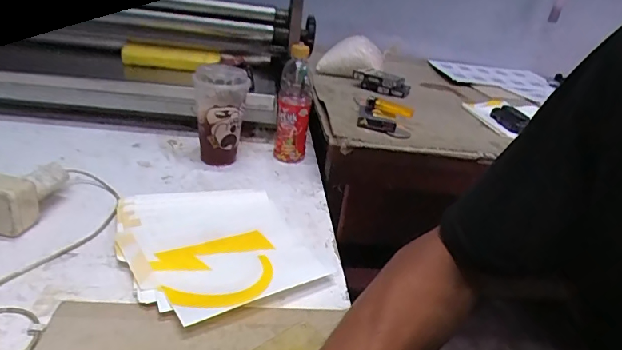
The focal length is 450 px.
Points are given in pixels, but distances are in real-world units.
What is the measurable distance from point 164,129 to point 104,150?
14.6 centimetres

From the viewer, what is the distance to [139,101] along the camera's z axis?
0.885 metres

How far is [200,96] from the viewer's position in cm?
78.1

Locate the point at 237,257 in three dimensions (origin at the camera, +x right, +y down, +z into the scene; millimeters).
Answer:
(-81, 92, 499)

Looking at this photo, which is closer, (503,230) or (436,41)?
(503,230)

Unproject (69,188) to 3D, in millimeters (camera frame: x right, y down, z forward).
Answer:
(-343, 19, 637)

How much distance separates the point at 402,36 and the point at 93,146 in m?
0.806

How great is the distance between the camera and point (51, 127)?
0.868 m

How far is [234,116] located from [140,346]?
40.8 centimetres

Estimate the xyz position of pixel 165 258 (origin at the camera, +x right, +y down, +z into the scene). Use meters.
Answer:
(-0.157, 0.090, 0.485)

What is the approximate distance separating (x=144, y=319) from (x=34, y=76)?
0.617m

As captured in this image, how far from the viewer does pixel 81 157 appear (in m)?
0.774

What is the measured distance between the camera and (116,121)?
0.939 meters

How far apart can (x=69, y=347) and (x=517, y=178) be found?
1.317ft

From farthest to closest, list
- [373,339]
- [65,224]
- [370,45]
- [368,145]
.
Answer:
[370,45]
[368,145]
[65,224]
[373,339]

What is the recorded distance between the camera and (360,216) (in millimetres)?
738

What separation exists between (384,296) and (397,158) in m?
0.357

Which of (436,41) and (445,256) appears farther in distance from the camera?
(436,41)

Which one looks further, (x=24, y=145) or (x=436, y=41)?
(x=436, y=41)

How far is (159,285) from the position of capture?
44.2 cm

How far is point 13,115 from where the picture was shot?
0.895 metres

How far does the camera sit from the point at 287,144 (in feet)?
2.537

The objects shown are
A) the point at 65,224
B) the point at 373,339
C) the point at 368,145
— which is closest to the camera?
the point at 373,339
